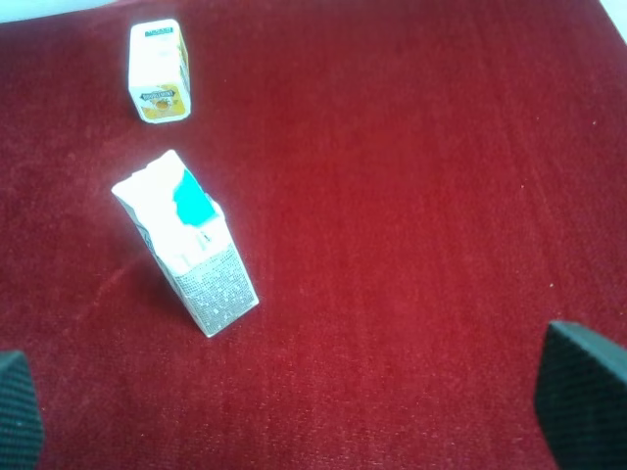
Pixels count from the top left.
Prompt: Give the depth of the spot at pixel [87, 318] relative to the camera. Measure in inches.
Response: The range from the camera to the spot at pixel [87, 318] is 16.2 in.

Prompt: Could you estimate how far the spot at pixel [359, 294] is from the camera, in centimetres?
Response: Relative to the camera, the spot at pixel [359, 294] sits at a depth of 40.4 cm.

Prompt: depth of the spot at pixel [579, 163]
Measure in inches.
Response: Measured from the camera, the spot at pixel [579, 163] is 17.7 in away.

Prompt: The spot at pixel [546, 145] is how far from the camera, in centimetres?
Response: The camera is separated from the spot at pixel [546, 145] by 46.1 cm.

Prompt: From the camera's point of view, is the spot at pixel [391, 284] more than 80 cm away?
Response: no

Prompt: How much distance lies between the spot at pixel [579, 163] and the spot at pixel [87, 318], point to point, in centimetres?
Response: As the crow flies, the spot at pixel [579, 163] to the spot at pixel [87, 318] is 37.0 cm.

